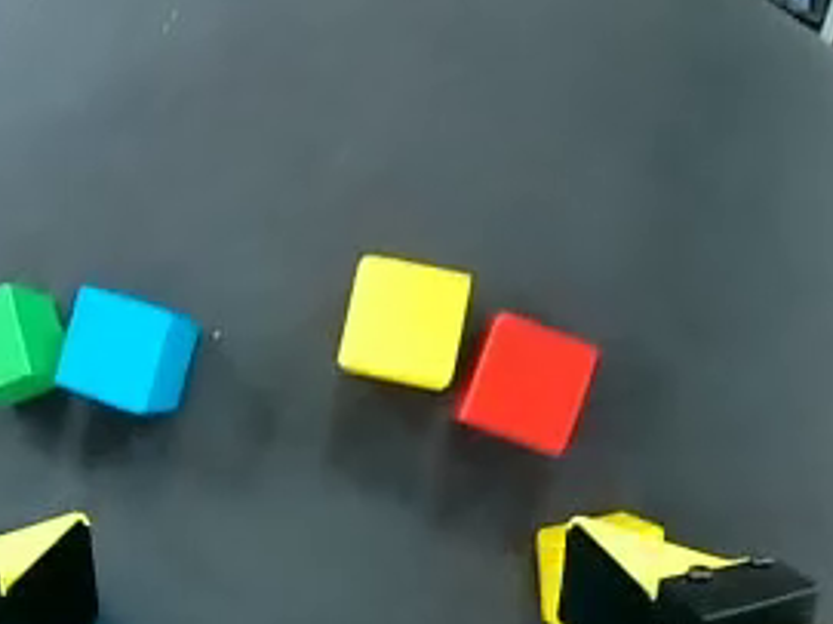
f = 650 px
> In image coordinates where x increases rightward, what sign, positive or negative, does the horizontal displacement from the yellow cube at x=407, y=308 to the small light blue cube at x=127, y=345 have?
Negative
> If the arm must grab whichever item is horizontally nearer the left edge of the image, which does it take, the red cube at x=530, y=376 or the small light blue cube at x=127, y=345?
The small light blue cube
